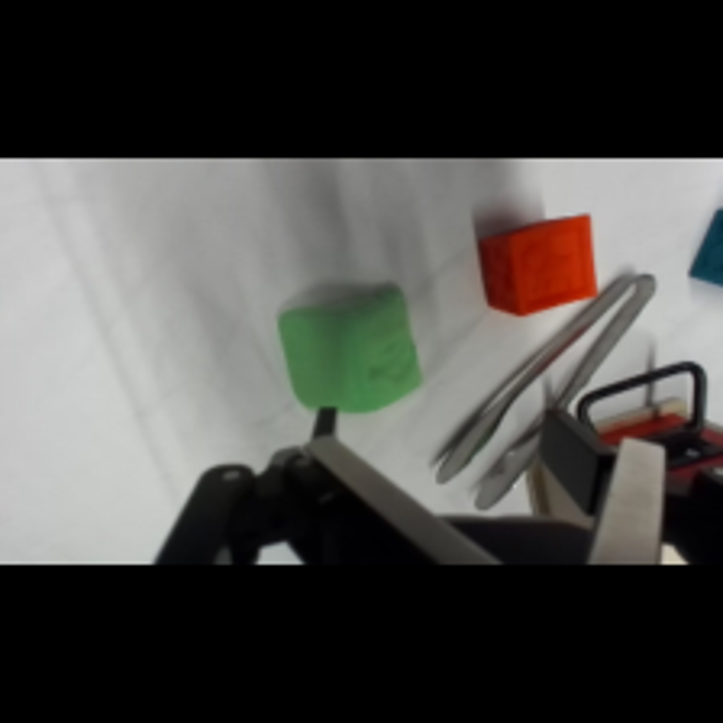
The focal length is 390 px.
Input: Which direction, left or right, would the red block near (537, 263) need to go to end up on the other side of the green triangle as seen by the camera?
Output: left
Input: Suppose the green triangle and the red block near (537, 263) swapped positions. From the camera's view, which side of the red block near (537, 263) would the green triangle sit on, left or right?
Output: right
